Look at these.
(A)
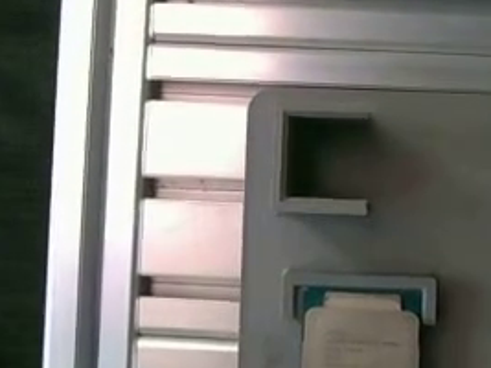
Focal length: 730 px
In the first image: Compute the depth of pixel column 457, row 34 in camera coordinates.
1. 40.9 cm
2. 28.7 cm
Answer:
2.
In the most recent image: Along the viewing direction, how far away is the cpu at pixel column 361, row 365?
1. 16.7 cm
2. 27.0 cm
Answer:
2.
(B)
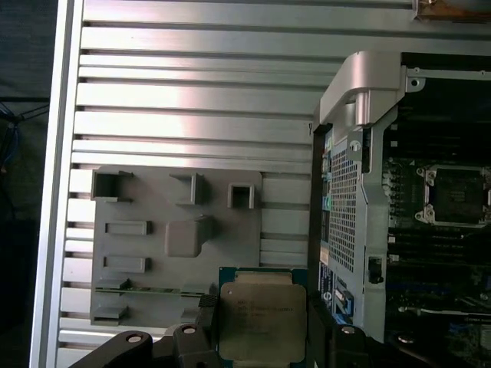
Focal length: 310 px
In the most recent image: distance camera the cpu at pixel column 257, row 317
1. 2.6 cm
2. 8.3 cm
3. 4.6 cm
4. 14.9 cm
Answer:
4.
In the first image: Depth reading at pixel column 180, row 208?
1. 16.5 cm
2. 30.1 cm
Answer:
2.
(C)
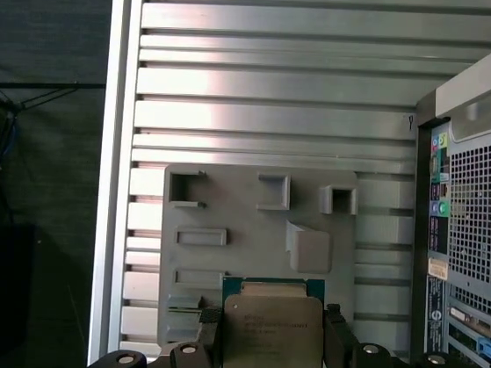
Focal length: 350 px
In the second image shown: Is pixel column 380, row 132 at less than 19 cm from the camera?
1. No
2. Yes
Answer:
1.
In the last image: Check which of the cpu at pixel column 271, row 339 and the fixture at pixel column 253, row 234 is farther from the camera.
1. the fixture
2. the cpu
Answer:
1.
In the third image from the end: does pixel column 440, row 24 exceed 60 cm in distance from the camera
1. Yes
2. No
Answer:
2.
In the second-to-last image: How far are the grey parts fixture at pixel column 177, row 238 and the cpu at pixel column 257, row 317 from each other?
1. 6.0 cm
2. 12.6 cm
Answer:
2.
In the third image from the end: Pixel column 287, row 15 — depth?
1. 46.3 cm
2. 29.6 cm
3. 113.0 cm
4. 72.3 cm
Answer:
2.
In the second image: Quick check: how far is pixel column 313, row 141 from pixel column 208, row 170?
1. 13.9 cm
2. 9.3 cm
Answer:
1.
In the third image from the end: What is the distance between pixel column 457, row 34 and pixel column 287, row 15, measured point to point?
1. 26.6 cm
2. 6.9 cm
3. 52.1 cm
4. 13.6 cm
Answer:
2.
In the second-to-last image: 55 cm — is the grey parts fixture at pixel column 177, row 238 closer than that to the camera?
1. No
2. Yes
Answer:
2.
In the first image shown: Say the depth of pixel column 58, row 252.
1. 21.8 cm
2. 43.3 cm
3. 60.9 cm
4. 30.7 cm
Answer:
4.
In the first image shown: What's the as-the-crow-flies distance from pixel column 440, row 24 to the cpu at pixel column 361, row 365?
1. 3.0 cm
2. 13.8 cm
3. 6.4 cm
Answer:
2.
